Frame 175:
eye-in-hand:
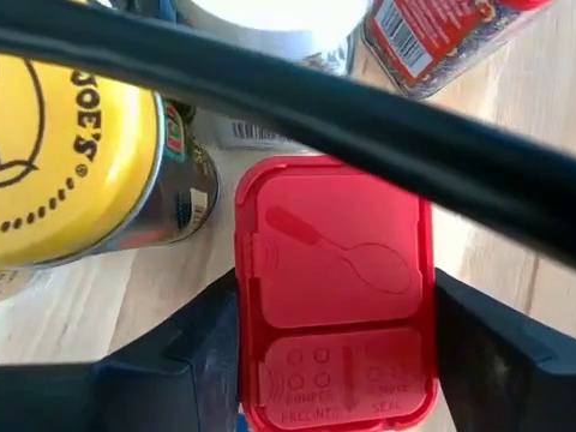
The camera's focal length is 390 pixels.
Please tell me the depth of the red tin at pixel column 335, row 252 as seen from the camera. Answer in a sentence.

The distance between the camera and the red tin at pixel column 335, row 252 comes out to 8.0 cm.

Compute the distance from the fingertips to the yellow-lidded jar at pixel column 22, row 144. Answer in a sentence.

The distance from the fingertips to the yellow-lidded jar at pixel column 22, row 144 is 7.9 cm.

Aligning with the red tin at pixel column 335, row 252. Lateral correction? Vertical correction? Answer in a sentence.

Along its own axes, the gripper should go toward the red tin at pixel column 335, row 252 by 0.3 cm to the left and 2.1 cm up.

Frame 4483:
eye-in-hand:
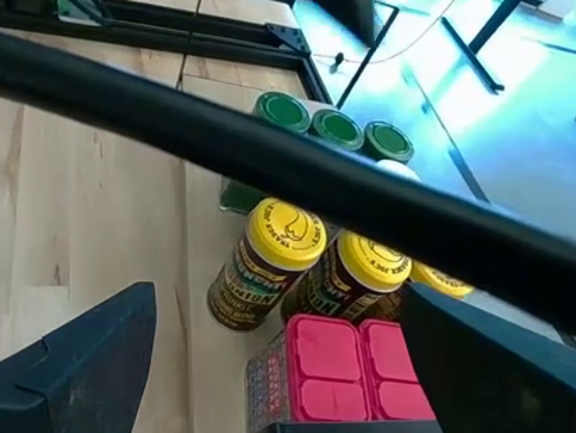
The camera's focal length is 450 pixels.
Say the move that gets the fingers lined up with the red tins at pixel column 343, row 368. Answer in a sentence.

The lateral and vertical move bringing the gripper in line with the red tins at pixel column 343, row 368 is 5.0 cm to the right and 11.5 cm down.

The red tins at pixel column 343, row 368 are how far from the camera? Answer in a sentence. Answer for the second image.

As far as I can tell, the red tins at pixel column 343, row 368 are 26.2 cm from the camera.

